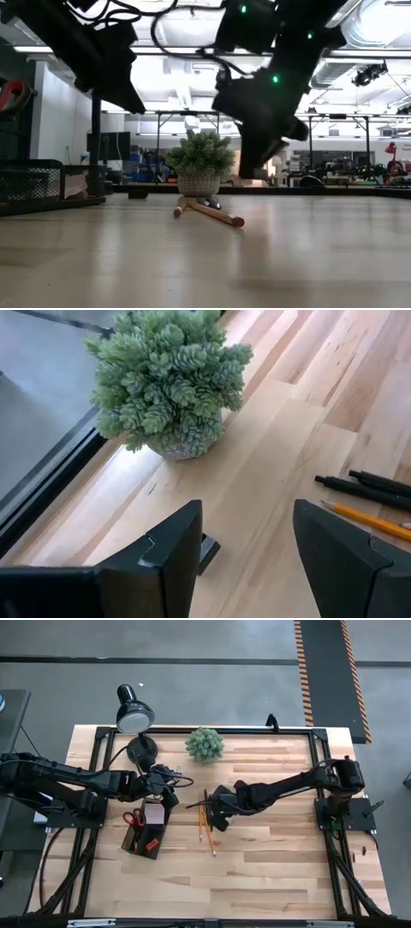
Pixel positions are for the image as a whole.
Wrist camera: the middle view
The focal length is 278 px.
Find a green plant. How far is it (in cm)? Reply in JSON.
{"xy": [166, 383], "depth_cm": 22.3}
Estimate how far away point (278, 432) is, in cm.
30.6
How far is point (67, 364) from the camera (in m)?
2.240
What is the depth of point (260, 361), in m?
0.378
